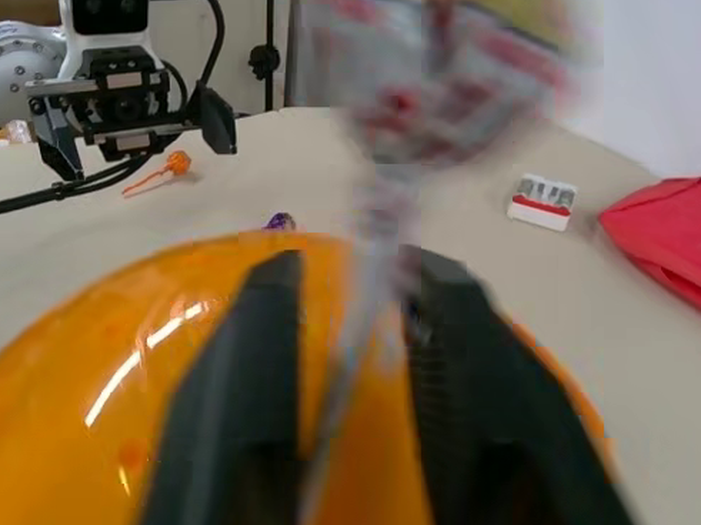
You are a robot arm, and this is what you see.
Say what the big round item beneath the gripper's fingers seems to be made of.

It seems to be made of shiny, smooth plastic.

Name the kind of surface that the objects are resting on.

A pale, off-white tabletop

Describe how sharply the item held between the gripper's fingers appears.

Very blurry and out of focus

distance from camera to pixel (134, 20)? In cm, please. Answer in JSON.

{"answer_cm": 29.9}

